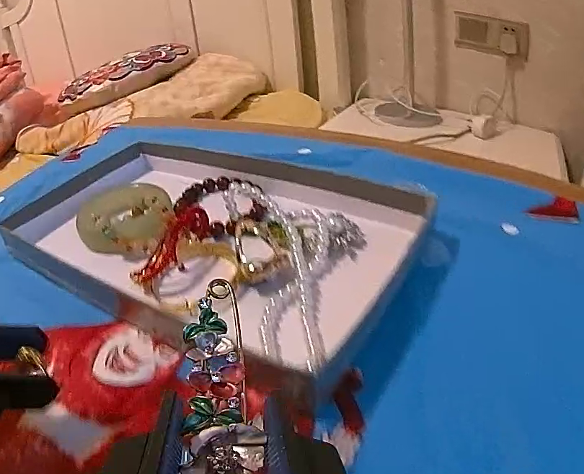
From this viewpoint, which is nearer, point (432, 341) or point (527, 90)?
point (432, 341)

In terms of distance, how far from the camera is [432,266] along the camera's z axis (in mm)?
279

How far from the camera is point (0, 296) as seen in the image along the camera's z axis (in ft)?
0.914

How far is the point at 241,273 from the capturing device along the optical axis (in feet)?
0.861

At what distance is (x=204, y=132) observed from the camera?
1.604 feet

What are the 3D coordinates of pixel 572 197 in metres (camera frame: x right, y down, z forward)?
(0.260, -0.044, 0.352)

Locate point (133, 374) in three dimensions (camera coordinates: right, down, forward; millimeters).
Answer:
(-82, 72, 214)

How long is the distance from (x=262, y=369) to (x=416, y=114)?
0.874m

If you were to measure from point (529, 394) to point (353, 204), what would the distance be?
0.184 m

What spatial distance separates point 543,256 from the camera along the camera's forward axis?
0.924 ft

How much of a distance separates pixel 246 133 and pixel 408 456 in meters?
0.374

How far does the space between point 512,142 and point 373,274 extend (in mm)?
748

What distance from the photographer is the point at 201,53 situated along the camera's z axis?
48.04 inches

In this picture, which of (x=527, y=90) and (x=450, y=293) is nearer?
(x=450, y=293)

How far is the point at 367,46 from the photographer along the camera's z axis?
1.039 meters

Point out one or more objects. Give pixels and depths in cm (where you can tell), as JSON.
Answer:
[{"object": "nightstand", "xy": [448, 137], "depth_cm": 85.1}, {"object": "red bead bracelet", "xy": [190, 198]}, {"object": "pillow", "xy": [131, 69], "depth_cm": 97.6}, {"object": "jade disc", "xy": [120, 221]}, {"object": "flower-and-leaf brooch pin", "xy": [213, 375], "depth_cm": 12.6}, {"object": "tray", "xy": [399, 252]}]

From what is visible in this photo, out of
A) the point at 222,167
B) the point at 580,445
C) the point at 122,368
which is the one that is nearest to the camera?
the point at 580,445

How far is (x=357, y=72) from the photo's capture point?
1091 mm
